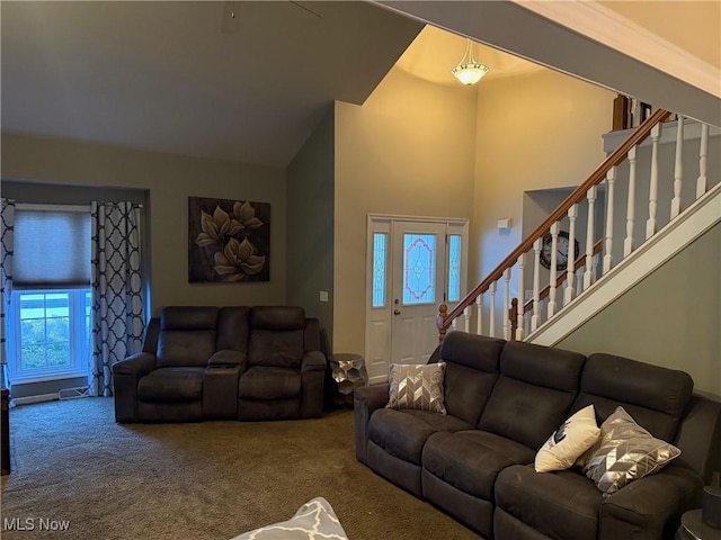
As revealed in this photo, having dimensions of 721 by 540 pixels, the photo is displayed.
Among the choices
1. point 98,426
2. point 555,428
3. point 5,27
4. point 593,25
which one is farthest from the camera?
point 98,426

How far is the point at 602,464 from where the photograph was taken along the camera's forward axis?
7.84ft

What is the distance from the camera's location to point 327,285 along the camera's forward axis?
516 cm

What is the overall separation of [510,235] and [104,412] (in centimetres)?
492

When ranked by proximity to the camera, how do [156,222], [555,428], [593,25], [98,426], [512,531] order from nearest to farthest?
1. [593,25]
2. [512,531]
3. [555,428]
4. [98,426]
5. [156,222]

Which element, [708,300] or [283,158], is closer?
[708,300]

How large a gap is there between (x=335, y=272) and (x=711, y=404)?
3.38 m

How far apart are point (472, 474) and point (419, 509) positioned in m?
0.53

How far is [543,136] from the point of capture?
555 centimetres

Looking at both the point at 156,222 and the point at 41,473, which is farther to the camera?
the point at 156,222

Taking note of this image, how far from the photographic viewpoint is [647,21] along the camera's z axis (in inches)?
50.4

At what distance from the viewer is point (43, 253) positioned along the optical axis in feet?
16.1

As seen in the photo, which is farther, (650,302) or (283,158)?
(283,158)

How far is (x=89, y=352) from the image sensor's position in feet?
17.1

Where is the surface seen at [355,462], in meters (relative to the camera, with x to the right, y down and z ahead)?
(-0.04, 1.48, 3.62)

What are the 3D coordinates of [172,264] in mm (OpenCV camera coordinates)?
(-2095, -57, 5281)

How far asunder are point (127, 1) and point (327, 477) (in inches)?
148

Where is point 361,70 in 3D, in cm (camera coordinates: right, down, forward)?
(1, -194, 458)

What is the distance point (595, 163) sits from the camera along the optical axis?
5.10 meters

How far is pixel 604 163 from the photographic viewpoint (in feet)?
10.5

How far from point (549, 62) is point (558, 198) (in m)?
4.91

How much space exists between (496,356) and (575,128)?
10.4ft

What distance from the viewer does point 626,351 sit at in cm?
315
